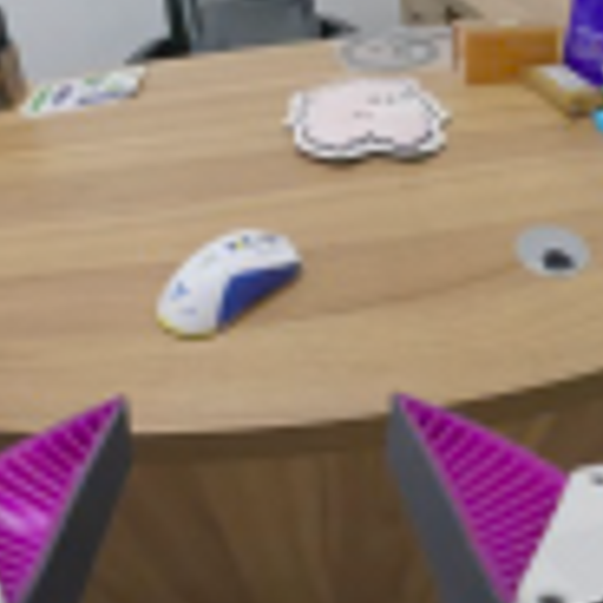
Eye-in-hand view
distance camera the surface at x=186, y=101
77.9 cm
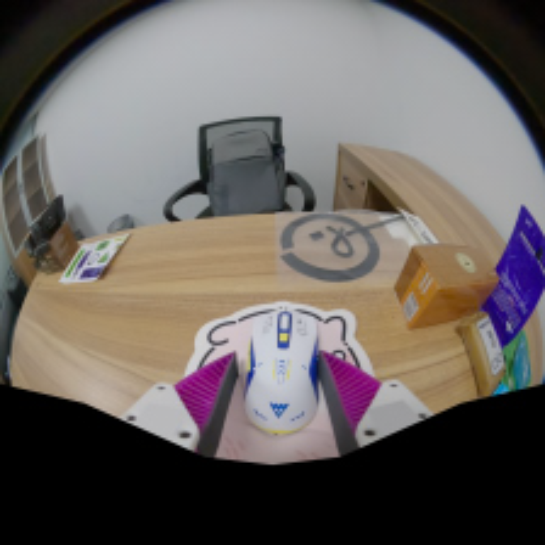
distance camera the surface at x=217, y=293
27.2 cm
